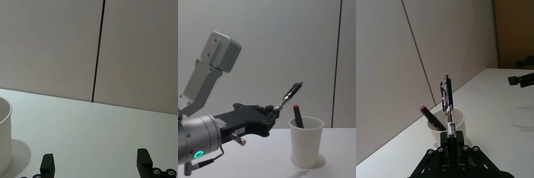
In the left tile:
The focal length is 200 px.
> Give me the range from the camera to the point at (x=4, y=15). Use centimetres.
44.0
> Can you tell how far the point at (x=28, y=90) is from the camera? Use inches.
21.2
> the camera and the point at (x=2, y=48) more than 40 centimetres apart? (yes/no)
Yes.
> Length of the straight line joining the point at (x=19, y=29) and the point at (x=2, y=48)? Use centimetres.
6.8
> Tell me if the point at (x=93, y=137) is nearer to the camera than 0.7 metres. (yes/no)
Yes.
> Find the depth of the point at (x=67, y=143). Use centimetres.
40.2
